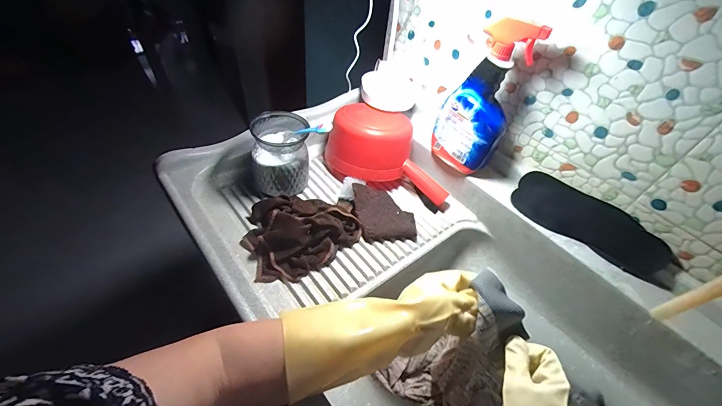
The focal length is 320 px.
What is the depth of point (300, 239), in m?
0.51
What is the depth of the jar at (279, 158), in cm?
60.5
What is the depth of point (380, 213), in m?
0.60
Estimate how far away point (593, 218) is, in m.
0.56
